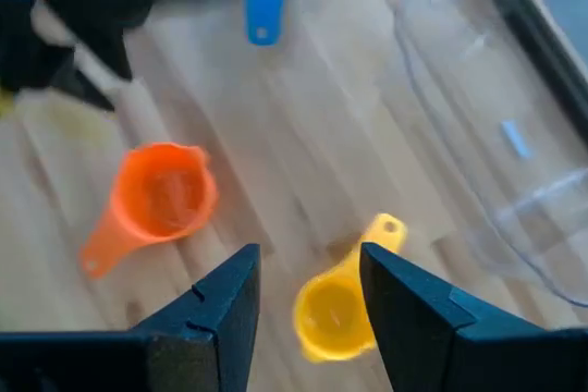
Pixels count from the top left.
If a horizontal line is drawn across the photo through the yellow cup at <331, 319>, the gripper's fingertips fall above it.
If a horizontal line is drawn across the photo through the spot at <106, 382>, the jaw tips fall above it.
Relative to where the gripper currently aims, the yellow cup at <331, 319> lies 3.7 centimeters to the right and 17.2 centimeters down.
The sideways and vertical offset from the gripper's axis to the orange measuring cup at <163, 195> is 12.9 centimeters to the left and 6.8 centimeters down.
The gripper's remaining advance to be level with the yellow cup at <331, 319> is 17.8 centimeters.
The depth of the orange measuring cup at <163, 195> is 35.5 centimeters.
